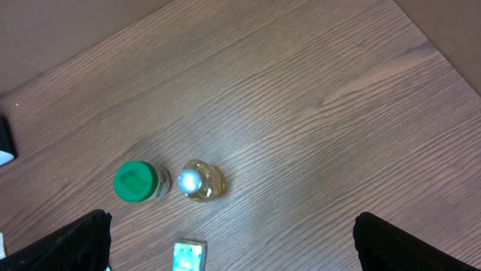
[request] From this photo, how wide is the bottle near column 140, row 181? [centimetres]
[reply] 6.3 centimetres
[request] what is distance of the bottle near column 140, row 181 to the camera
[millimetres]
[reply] 387 millimetres
